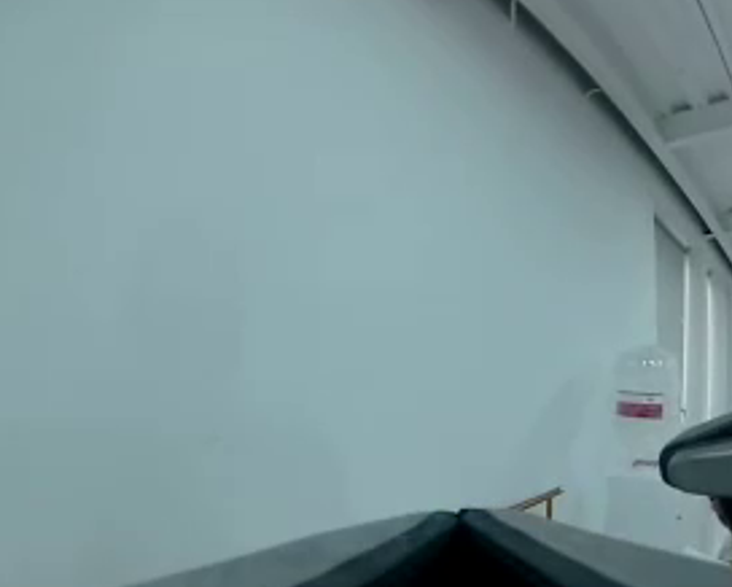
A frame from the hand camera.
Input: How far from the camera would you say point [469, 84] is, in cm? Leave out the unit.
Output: 136.2
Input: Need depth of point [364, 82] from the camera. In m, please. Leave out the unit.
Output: 1.120
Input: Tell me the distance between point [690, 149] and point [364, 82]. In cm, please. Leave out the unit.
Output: 263.2
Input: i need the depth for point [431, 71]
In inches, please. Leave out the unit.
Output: 49.9
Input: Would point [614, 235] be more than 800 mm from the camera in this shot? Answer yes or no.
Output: Yes
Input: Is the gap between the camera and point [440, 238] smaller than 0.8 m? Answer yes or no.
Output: No
